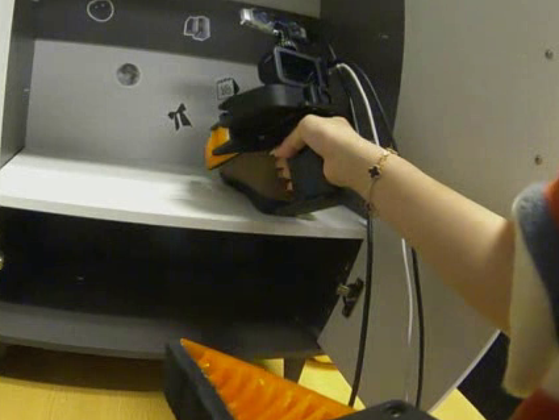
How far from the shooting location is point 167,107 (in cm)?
65.3

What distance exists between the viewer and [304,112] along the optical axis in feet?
1.405

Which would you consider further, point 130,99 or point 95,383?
point 130,99

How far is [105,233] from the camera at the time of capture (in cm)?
67.8

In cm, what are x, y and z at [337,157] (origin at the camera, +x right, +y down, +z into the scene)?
(5.5, -5.1, 38.9)

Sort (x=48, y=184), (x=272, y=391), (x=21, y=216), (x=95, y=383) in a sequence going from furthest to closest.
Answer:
(x=21, y=216)
(x=95, y=383)
(x=48, y=184)
(x=272, y=391)

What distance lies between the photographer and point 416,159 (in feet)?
1.587

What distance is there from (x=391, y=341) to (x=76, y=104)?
60.6 cm

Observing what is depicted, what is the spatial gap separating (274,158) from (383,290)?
22.5cm

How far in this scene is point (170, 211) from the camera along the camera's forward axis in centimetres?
45.7

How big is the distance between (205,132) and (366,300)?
1.343 ft

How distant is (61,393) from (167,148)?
46.9 cm

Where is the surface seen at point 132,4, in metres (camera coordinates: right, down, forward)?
(-0.208, -0.374, 0.572)

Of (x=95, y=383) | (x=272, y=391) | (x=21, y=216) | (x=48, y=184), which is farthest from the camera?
(x=21, y=216)

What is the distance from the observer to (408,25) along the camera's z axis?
48.4cm

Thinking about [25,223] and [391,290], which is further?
[25,223]

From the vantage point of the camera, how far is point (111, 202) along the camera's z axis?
436 mm

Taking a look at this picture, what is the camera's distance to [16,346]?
52.8 cm

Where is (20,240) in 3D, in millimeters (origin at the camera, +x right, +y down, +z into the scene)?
(-439, 71, 626)

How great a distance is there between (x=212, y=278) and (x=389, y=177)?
0.436 meters

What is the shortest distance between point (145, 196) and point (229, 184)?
0.512 ft

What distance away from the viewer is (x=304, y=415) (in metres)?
0.112
